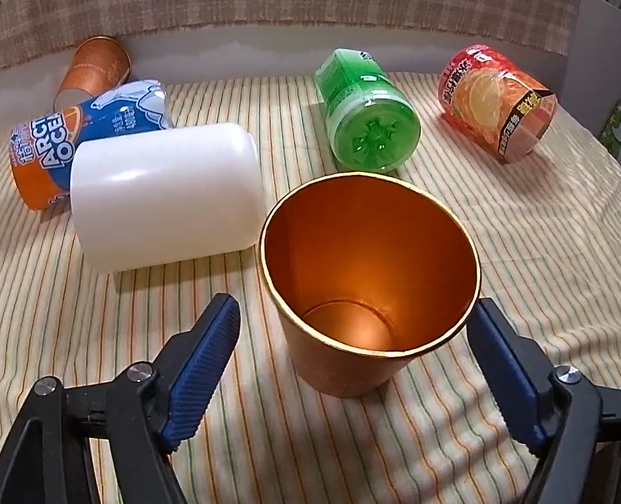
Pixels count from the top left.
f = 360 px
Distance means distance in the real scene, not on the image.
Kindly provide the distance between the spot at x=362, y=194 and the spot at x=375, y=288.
I get 4.7 cm.

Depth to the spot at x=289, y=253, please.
About 13.4 cm from the camera.

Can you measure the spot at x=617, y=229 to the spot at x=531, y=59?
That's roughly 32.4 cm.

